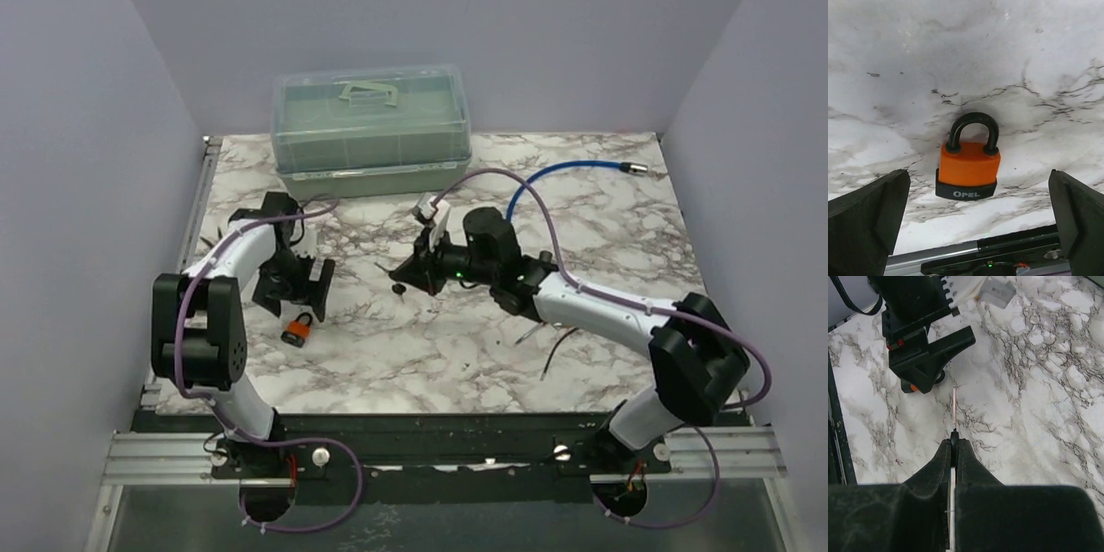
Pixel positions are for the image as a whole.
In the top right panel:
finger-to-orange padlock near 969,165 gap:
2.0 centimeters
